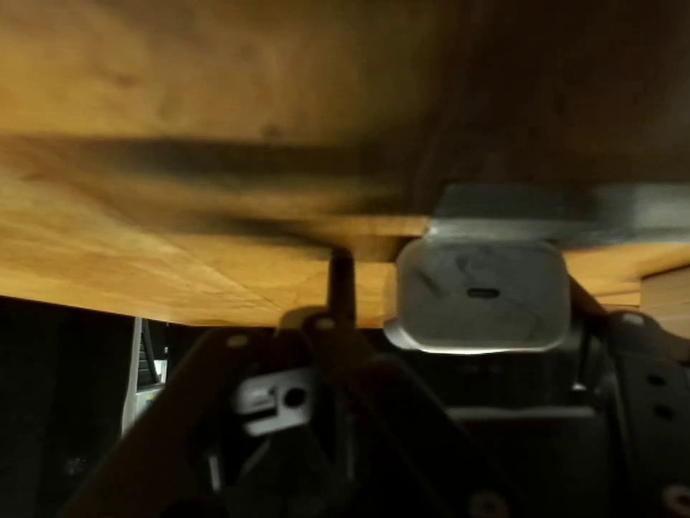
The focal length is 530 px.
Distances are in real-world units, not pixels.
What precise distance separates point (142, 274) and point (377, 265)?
0.095 meters

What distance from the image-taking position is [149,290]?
266 mm

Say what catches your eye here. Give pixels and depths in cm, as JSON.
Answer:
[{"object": "white charger", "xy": [471, 316], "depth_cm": 12.0}]

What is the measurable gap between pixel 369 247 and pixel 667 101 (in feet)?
0.306

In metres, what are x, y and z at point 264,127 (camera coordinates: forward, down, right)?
(0.069, -0.017, -0.011)

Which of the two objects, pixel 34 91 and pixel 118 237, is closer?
pixel 34 91

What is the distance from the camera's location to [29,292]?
0.284 meters

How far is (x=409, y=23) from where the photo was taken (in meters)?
0.047

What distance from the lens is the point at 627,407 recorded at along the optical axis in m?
0.088

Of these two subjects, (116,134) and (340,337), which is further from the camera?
(340,337)

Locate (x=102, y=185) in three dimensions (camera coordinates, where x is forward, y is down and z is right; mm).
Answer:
(97, -13, -44)

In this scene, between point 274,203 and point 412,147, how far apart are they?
4.0cm

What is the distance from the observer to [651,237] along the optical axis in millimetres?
127

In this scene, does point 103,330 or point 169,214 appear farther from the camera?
point 103,330

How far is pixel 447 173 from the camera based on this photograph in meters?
0.085

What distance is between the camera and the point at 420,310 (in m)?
0.121

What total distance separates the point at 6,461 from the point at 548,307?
0.553 m

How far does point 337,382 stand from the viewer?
97 mm
